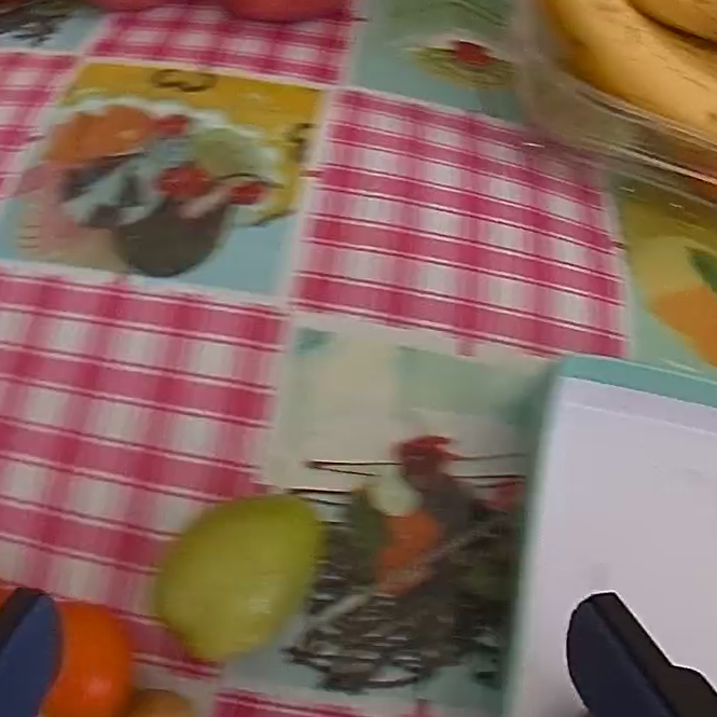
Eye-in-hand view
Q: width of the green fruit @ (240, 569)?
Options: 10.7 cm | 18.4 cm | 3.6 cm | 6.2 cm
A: 3.6 cm
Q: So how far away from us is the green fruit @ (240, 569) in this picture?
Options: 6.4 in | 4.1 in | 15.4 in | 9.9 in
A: 6.4 in
